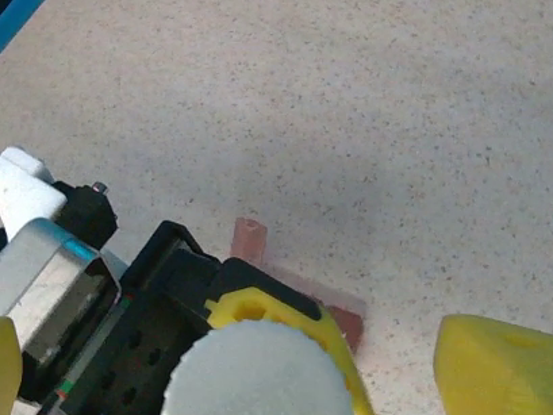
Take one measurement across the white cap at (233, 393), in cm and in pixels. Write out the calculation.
Actual size ≈ 3.8 cm
Edge pixels: (165, 393), (348, 393)
Size in the image = 348 - 165 = 183 px
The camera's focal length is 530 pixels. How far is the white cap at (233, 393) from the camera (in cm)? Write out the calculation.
Distance = focal length * actual size / size in the image = 530 * 3.8 / 183 = 11.0 cm
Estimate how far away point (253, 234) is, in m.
0.409
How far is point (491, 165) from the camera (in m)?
0.412
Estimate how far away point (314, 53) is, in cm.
52.8
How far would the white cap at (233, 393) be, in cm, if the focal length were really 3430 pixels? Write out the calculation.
Distance = focal length * actual size / size in the image = 3430 * 3.8 / 183 = 71.2 cm
